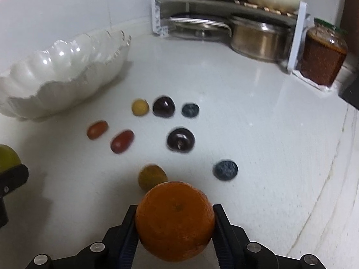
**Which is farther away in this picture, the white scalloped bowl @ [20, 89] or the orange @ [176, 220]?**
Farther: the white scalloped bowl

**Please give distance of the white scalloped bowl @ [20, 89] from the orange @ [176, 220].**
My estimate is 16.5 inches.

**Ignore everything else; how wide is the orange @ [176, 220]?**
About 1.6 inches.

